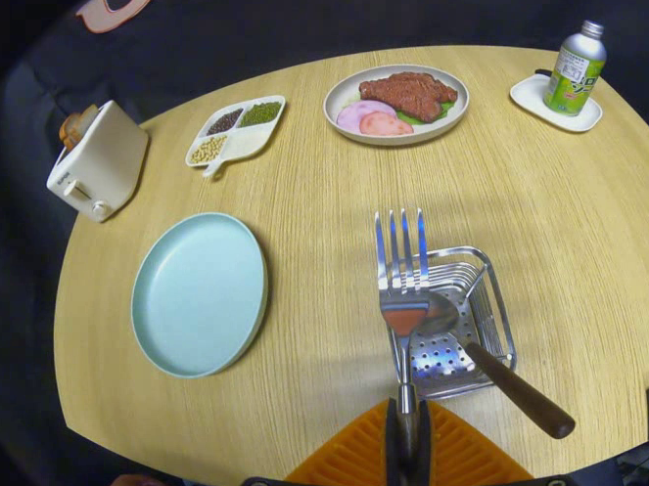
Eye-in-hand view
From where the picture was taken, the spot at (349, 262) is about 334mm away.
Looking through the camera, the wood-grain bench located at (607, 233) is about 255mm away.
Seen from the camera, of the spot at (612, 127) and the spot at (160, 164) the further one is the spot at (160, 164).
The camera sees the spot at (329, 265) at a depth of 340mm.
The distance from the camera to the spot at (587, 167) comes out to 300mm.
The distance between the lens and the spot at (154, 326) is 366mm.
